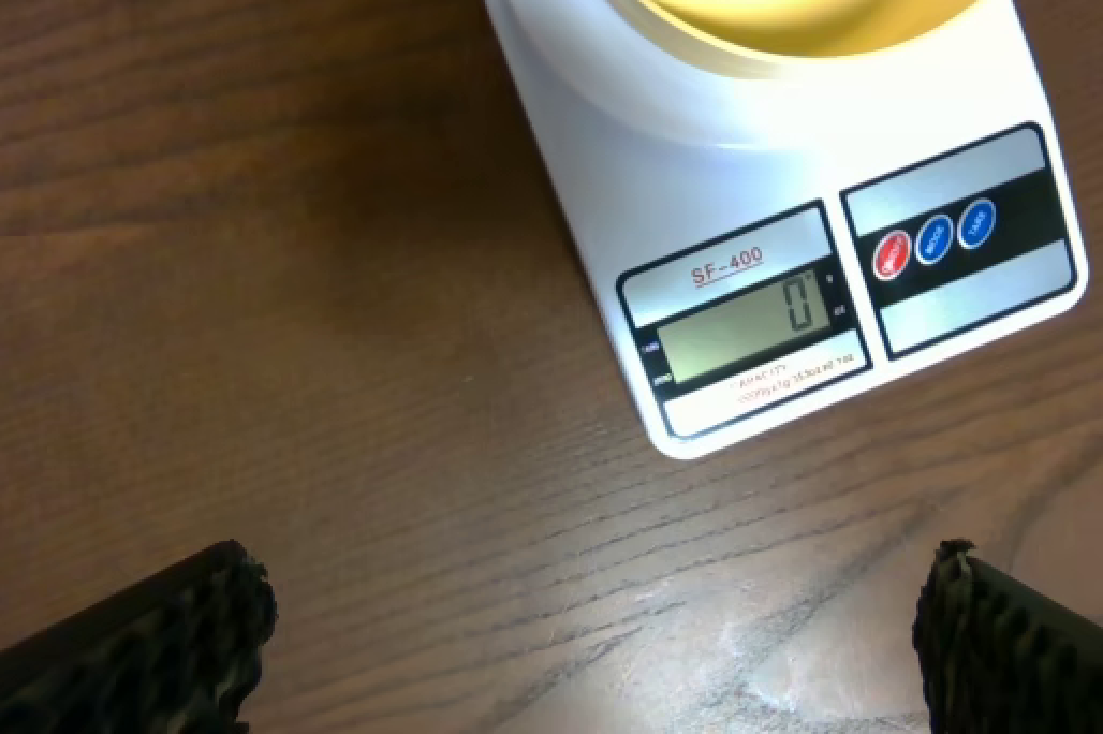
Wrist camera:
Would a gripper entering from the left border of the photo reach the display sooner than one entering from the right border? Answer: No
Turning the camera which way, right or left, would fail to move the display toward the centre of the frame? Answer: Left
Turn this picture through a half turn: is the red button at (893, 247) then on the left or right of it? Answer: Left
